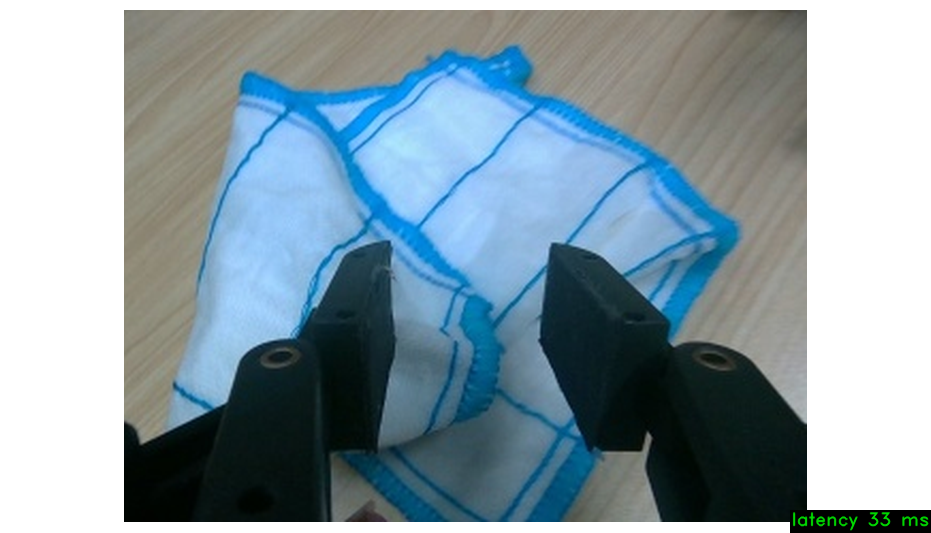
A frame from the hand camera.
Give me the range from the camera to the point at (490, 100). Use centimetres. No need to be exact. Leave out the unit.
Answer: 20
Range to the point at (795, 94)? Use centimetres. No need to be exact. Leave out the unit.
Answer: 19
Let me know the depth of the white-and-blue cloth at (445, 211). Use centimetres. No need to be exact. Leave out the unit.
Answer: 18
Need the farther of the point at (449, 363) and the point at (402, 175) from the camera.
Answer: point at (402, 175)
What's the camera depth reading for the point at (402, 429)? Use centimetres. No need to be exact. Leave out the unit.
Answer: 13
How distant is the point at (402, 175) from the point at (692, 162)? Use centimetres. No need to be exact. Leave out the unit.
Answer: 11
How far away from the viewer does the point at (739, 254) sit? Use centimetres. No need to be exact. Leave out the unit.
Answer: 16
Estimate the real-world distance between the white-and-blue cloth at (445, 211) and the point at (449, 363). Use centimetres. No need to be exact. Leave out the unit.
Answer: 6
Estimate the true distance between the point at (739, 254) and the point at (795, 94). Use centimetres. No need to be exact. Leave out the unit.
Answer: 8
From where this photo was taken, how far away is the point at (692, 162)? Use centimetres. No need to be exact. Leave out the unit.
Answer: 18
